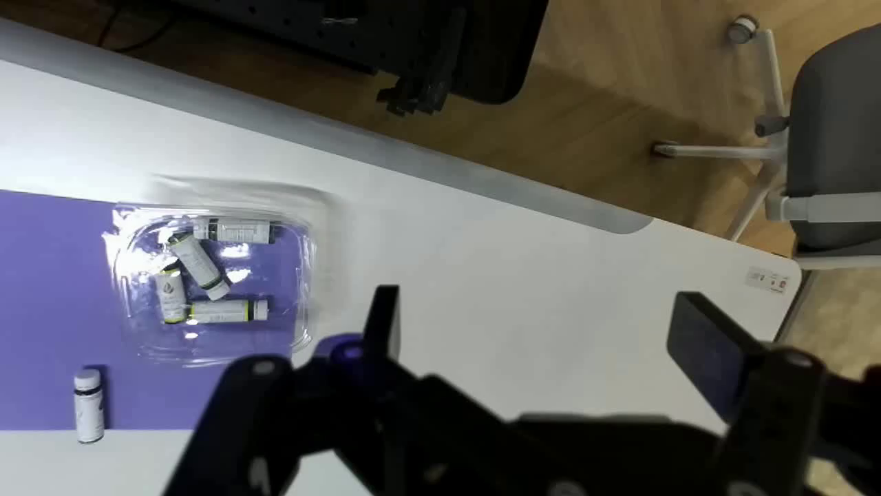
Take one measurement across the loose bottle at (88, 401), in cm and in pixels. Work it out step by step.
Real size ≈ 8.4 cm
Opposite edges: (87, 368), (90, 442)
Size in the image = √((90 - 87)² + (442 - 368)²) = 74 px
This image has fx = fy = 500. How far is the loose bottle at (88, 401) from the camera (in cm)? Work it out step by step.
Distance from the camera = focal length × real size / size in the image = 500 × 8.4 / 74 = 56.8 cm
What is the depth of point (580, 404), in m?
0.767
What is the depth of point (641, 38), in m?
1.521
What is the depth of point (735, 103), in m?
1.689
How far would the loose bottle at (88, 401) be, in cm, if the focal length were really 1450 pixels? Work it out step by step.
Distance from the camera = focal length × real size / size in the image = 1450 × 8.4 / 74 = 164.6 cm
